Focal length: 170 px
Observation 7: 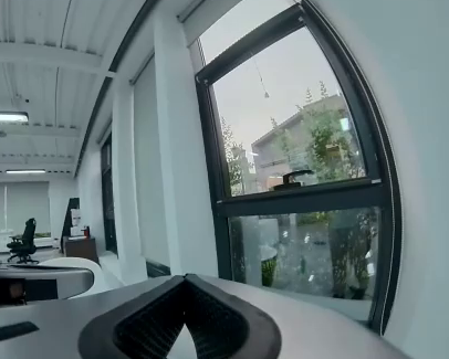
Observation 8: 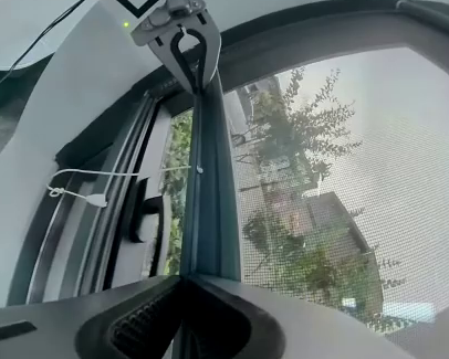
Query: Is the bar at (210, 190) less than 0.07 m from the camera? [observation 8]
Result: No
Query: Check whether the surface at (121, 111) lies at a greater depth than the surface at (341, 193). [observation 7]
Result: Yes
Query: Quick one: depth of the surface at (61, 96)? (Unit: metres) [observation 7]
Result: About 1.615 m.
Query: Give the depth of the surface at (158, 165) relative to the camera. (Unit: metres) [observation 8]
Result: The camera is 0.334 m from the surface at (158, 165).
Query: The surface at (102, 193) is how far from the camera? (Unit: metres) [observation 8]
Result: Maybe 0.213 m.
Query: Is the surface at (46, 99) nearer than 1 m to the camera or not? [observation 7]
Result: No
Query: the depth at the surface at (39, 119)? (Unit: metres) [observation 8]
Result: Around 0.389 m.
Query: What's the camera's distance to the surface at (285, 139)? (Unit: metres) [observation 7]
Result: Approximately 0.754 m.
